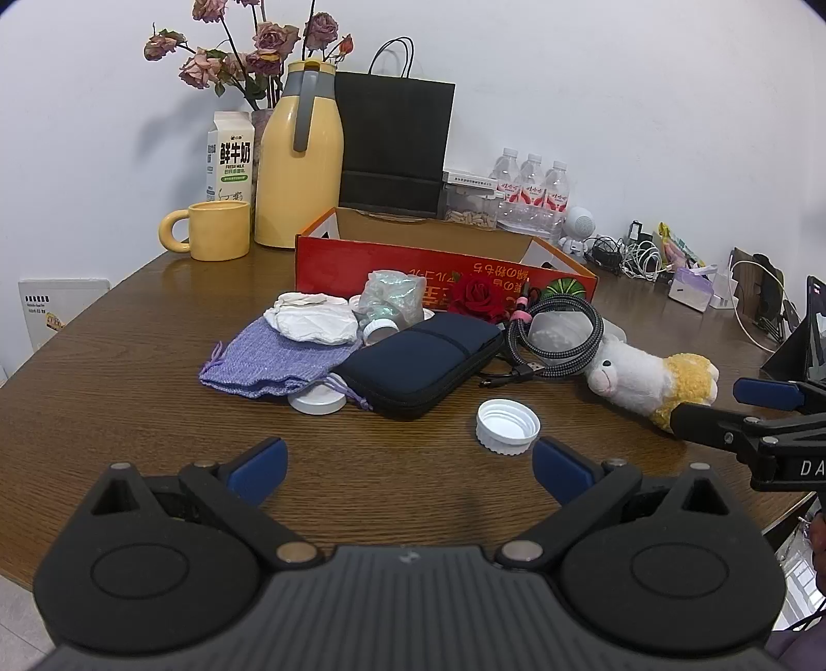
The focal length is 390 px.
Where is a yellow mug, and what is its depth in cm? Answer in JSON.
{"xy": [217, 230], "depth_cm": 47.2}
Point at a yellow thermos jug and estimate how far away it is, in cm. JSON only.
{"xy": [300, 165], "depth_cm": 51.6}
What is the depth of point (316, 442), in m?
0.216
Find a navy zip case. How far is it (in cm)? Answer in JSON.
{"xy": [424, 362], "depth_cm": 25.9}
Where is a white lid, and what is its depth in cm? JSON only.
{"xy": [316, 400], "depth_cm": 23.7}
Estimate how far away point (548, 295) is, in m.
0.360
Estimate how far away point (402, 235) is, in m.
0.586
